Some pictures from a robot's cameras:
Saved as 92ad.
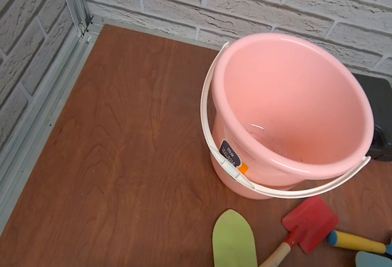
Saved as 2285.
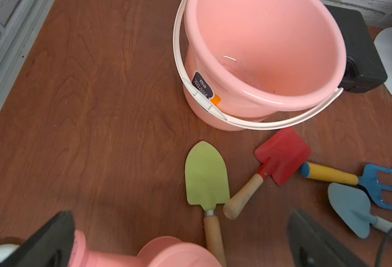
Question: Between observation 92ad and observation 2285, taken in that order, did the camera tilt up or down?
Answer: Down

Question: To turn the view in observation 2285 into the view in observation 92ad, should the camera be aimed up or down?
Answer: Up

